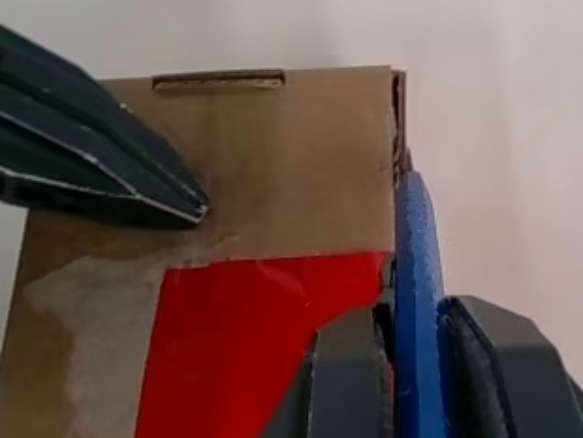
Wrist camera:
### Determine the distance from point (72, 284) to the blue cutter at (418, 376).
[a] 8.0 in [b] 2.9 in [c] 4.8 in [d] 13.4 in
[c] 4.8 in

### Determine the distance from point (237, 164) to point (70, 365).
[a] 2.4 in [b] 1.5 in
[a] 2.4 in

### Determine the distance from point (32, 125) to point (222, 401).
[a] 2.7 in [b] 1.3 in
[a] 2.7 in

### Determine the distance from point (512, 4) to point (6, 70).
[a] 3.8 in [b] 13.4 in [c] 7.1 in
[c] 7.1 in

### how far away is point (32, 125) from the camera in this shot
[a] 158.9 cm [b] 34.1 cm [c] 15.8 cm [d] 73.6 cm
[c] 15.8 cm

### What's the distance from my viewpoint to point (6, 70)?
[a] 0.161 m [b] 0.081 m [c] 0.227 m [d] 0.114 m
[a] 0.161 m

